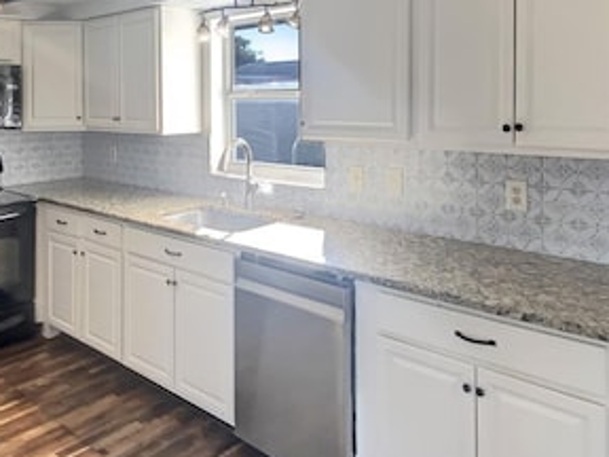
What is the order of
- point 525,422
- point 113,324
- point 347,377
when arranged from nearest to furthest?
point 525,422, point 347,377, point 113,324

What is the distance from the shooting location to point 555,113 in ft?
6.79

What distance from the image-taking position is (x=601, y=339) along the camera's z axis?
1671mm

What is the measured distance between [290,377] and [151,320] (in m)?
1.02

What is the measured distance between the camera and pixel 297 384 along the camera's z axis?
2.50m

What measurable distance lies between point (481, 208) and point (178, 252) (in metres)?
1.37

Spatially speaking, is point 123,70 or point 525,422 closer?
point 525,422

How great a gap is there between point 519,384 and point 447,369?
0.78 feet

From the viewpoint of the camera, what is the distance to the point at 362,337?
226cm

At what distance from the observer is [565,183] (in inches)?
91.1

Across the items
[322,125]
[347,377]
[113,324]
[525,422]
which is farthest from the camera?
[113,324]

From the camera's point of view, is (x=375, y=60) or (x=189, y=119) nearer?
(x=375, y=60)

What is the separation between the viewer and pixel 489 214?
8.33ft

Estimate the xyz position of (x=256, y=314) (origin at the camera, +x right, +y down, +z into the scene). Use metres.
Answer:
(-0.19, 0.34, 2.63)

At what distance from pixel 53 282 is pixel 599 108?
10.4ft

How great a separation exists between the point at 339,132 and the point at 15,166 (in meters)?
2.72

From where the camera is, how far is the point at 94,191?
13.6 ft

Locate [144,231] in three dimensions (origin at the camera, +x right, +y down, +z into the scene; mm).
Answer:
(-786, 17, 3230)

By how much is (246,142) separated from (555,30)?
74.1 inches

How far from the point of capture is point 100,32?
13.1 feet

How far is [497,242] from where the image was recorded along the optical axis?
8.26 ft

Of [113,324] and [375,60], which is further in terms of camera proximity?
[113,324]

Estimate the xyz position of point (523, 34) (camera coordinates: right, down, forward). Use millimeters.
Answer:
(708, -625, 2114)
